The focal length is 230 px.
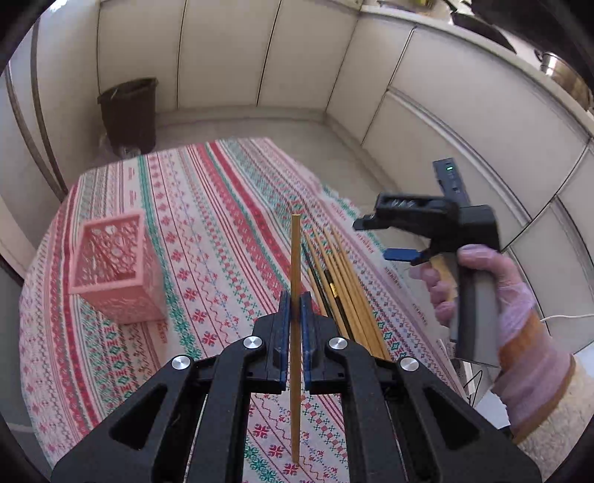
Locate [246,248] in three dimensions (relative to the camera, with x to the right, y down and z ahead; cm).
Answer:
(-6.6, 0.7, 29.3)

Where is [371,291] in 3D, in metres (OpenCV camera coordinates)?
(0.103, 0.066, 0.299)

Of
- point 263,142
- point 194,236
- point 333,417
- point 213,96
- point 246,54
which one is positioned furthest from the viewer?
point 213,96

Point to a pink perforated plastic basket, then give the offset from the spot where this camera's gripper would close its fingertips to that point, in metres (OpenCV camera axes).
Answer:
(113, 267), offset (-0.209, -0.006, 0.068)

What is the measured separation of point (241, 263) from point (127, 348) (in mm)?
178

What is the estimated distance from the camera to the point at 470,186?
53.5cm

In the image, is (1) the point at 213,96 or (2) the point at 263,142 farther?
(1) the point at 213,96

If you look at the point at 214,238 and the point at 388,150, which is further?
the point at 388,150

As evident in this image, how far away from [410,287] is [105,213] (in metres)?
0.485

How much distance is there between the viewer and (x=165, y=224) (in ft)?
0.898

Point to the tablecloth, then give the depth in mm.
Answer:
[222, 230], 296 mm

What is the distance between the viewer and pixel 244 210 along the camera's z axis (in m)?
0.320

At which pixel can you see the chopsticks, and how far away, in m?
[345,294], 0.283 m

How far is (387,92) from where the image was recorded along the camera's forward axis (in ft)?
2.406

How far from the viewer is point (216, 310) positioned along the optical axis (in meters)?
0.236

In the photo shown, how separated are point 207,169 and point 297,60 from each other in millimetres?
898

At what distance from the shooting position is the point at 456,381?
232 millimetres

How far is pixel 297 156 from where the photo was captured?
36.62 inches

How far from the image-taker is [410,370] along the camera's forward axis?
0.061 meters

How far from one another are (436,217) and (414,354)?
0.634 feet
